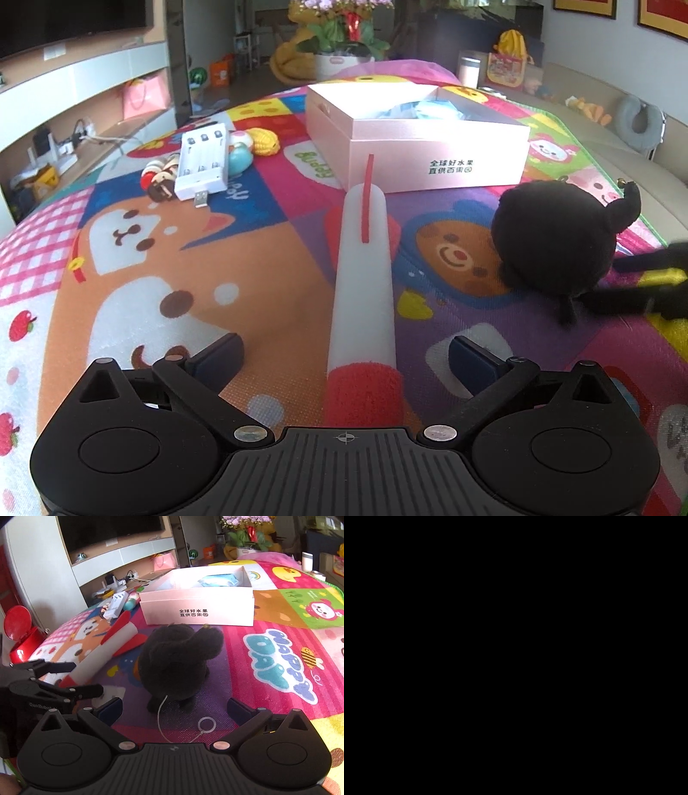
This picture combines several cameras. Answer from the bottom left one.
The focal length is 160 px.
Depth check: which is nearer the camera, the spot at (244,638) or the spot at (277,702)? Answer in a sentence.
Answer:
It looks like the spot at (277,702) is nearer.
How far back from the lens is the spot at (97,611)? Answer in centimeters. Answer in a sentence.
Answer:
It's roughly 45.0 cm from the lens.
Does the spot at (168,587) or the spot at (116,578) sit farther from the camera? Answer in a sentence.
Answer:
My answer is the spot at (116,578).
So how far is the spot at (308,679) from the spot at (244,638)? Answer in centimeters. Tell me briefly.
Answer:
Around 11.1 cm, point to point.
